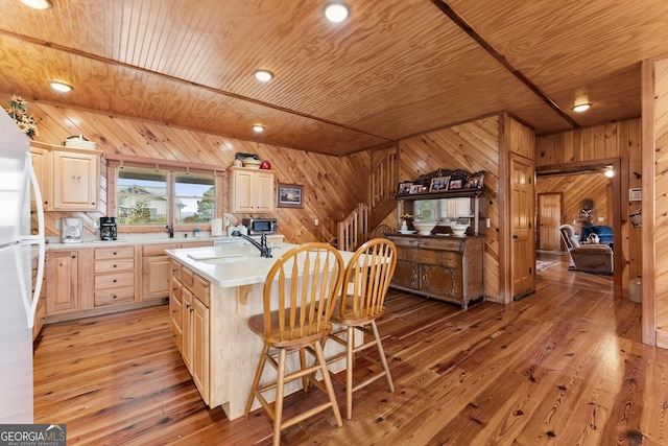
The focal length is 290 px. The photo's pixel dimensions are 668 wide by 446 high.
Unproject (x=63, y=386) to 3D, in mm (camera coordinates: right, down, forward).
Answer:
(-1987, 1202, 2092)

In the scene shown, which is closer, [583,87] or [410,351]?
[410,351]

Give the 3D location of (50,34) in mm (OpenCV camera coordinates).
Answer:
(-2279, -1511, 2293)

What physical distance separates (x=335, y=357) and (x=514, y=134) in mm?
4124

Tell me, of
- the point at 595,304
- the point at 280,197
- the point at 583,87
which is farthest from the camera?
the point at 280,197

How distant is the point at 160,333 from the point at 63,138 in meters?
2.97

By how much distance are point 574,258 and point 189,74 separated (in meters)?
8.08

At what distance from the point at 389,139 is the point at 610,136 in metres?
3.36

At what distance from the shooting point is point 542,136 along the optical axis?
5066 mm

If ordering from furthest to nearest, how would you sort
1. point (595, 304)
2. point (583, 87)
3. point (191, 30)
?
point (595, 304) > point (583, 87) > point (191, 30)

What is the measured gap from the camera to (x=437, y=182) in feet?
15.2

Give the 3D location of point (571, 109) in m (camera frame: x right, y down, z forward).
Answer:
(3.22, -1.54, 3.86)

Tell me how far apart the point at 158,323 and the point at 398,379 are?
283 centimetres

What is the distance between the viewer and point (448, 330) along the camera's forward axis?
3.10 m

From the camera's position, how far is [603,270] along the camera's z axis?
19.7 ft

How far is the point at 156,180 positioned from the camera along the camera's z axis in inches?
177

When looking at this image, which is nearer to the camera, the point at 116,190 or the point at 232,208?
the point at 116,190

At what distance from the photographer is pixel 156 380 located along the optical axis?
2.19 meters

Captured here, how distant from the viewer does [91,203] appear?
3758 mm

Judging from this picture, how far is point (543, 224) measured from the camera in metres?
9.98

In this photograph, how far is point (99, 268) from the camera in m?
3.59

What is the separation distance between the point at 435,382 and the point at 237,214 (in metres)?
4.20

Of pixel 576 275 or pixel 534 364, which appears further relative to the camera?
pixel 576 275
